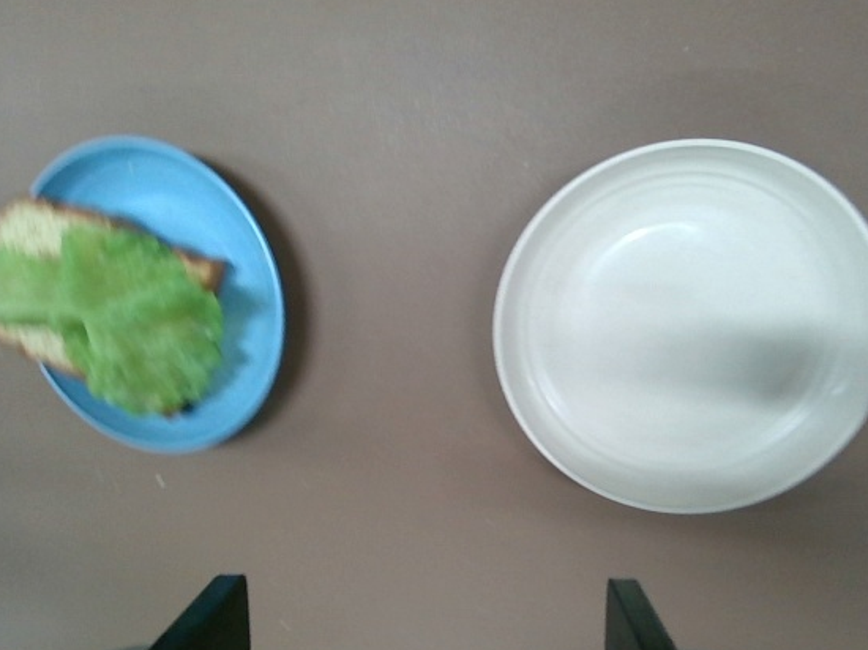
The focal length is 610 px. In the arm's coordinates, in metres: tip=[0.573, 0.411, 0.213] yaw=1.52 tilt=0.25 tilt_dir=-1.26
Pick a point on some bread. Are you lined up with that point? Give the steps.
Bread: at (30, 226)
Spot straight below the gripper: (532, 406)
Gap right in the image ≈ -0.308 m
Gap up in the image ≈ 0.107 m
Image right, in the arm's axes = (cos(yaw), sin(yaw)) = (cos(1.52), sin(1.52)) = (0.051, 0.999)
Image up, in the arm's axes = (-sin(yaw), cos(yaw)) = (-0.999, 0.051)
Move = gap right × image right + gap up × image up = -0.308 × (0.051, 0.999) + 0.107 × (-0.999, 0.051) = (-0.123, -0.302) m
Goal = tip + move = (0.573, 0.411) + (-0.123, -0.302) = (0.450, 0.109) m
Length of the move = √((-0.123)² + (-0.302)²) = 0.326 m
Lined up (within 0.02 m)? 0.326 ≥ 0.02, so no
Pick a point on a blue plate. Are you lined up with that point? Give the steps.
Blue plate: at (139, 179)
Spot straight below the gripper: (532, 406)
Gap right in the image ≈ -0.251 m
Gap up in the image ≈ 0.135 m
Image right, in the arm's axes = (cos(yaw), sin(yaw)) = (cos(1.52), sin(1.52)) = (0.051, 0.999)
Image up, in the arm's axes = (-sin(yaw), cos(yaw)) = (-0.999, 0.051)
Move = gap right × image right + gap up × image up = -0.251 × (0.051, 0.999) + 0.135 × (-0.999, 0.051) = (-0.148, -0.244) m
Goal = tip + move = (0.573, 0.411) + (-0.148, -0.244) = (0.425, 0.167) m
Length of the move = √((-0.148)² + (-0.244)²) = 0.285 m
Lined up (within 0.02 m)? 0.285 ≥ 0.02, so no
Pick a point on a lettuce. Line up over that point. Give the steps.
Lettuce: at (139, 324)
Spot straight below the gripper: (532, 406)
Gap right in the image ≈ -0.235 m
Gap up in the image ≈ 0.047 m
Image right, in the arm's axes = (cos(yaw), sin(yaw)) = (cos(1.52), sin(1.52)) = (0.051, 0.999)
Image up, in the arm's axes = (-sin(yaw), cos(yaw)) = (-0.999, 0.051)
Move = gap right × image right + gap up × image up = -0.235 × (0.051, 0.999) + 0.047 × (-0.999, 0.051) = (-0.059, -0.232) m
Goal = tip + move = (0.573, 0.411) + (-0.059, -0.232) = (0.514, 0.179) m
Length of the move = √((-0.059)² + (-0.232)²) = 0.239 m
Lined up already (within 0.02 m)? 0.239 ≥ 0.02, so no
